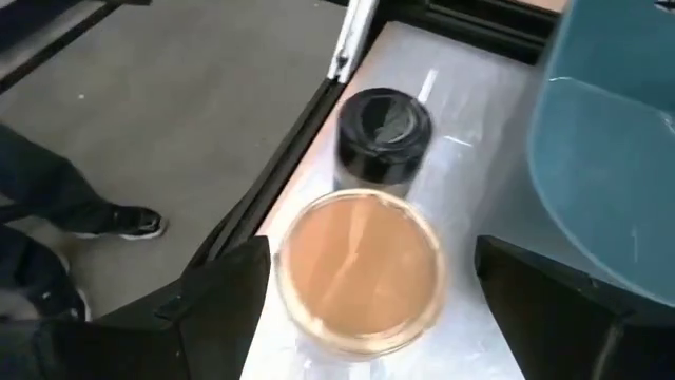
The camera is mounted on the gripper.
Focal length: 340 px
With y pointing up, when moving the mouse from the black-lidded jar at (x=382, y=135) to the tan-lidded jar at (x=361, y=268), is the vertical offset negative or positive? Negative.
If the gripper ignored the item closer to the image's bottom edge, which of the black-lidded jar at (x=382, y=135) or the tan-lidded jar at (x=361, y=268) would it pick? The black-lidded jar.
